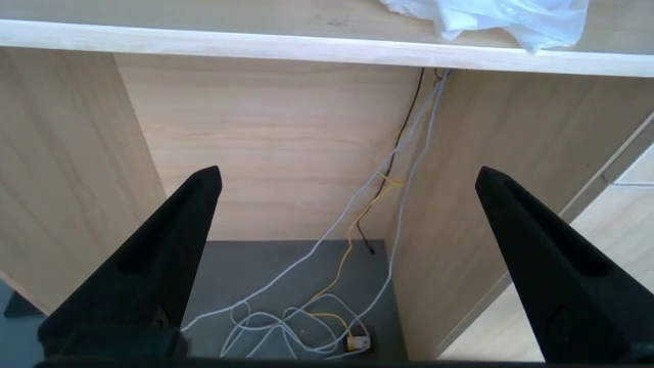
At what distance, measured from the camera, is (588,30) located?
25.7 cm

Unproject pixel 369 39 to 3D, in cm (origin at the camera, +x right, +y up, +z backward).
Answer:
(3.7, 12.0, -25.8)

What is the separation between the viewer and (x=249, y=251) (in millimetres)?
1159

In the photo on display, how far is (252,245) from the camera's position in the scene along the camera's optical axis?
1.172 m

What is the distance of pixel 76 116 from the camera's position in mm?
598

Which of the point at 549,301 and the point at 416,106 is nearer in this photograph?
the point at 549,301

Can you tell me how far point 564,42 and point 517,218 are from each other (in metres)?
0.237

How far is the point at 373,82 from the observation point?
76.9cm

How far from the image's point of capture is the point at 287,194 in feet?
3.388

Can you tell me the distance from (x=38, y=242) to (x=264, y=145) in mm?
504

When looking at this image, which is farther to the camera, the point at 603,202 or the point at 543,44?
the point at 603,202

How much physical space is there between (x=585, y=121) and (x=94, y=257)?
2.733 ft

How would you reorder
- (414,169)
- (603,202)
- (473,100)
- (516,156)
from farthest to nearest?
(414,169)
(473,100)
(516,156)
(603,202)

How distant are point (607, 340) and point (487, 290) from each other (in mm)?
605

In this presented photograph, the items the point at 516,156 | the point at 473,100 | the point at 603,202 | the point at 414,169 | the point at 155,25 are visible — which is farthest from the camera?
the point at 414,169

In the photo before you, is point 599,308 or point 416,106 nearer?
point 599,308

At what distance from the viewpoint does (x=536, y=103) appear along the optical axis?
19.10 inches

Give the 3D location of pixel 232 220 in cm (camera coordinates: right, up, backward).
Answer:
(-29.1, -8.2, -111.1)

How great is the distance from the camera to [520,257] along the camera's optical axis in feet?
0.338

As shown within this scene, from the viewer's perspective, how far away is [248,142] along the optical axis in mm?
883

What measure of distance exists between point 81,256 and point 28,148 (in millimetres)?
217

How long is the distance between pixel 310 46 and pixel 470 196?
1.676 feet

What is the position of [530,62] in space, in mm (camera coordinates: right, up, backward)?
(170, 108, -270)
